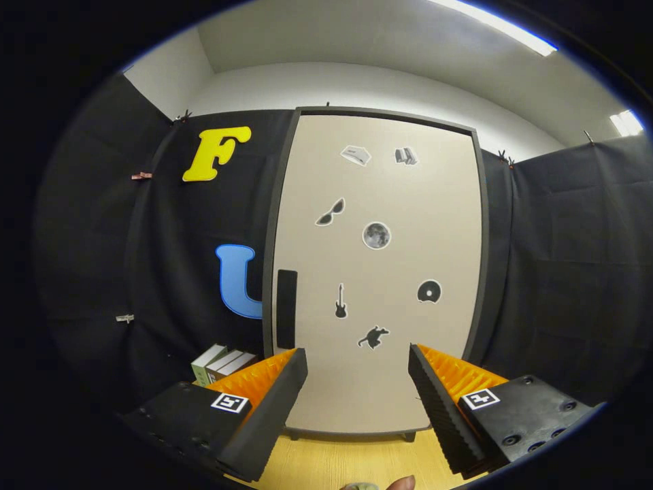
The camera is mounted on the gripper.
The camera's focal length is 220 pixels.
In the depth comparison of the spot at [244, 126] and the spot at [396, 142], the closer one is the spot at [396, 142].
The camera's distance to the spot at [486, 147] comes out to 938 millimetres.
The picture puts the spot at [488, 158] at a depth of 874 millimetres.
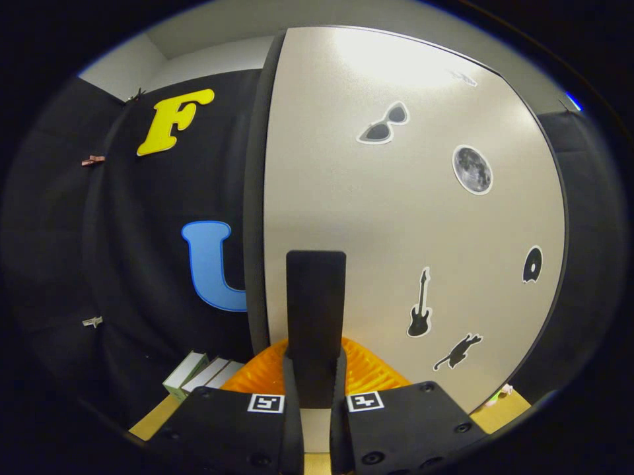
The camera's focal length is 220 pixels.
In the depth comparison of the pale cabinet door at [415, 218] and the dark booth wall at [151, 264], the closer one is the pale cabinet door.
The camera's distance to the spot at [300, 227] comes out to 152 millimetres.
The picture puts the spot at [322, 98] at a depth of 146 millimetres.
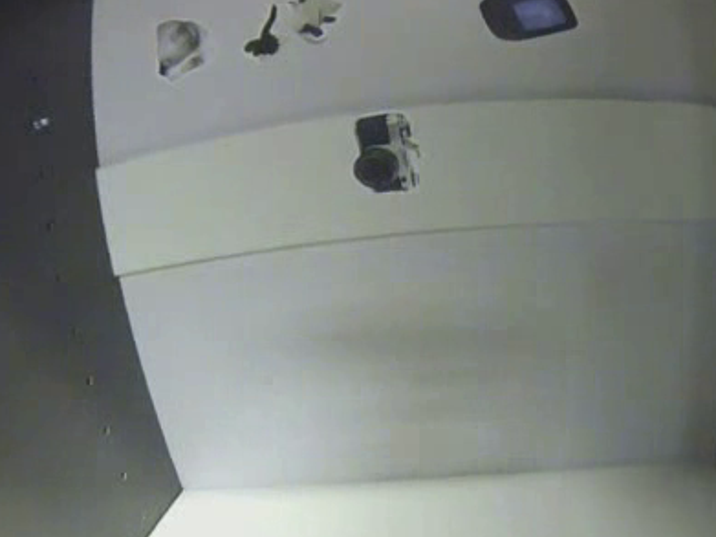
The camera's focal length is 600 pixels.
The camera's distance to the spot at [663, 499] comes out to 264 millimetres.
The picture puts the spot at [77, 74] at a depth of 319 millimetres.
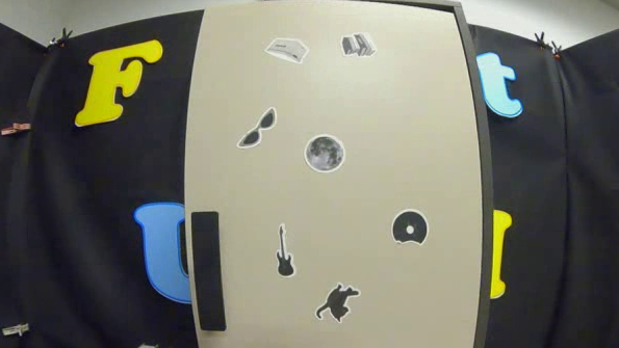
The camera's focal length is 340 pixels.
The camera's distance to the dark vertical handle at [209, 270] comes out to 381 millimetres.
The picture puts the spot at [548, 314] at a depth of 802 millimetres.
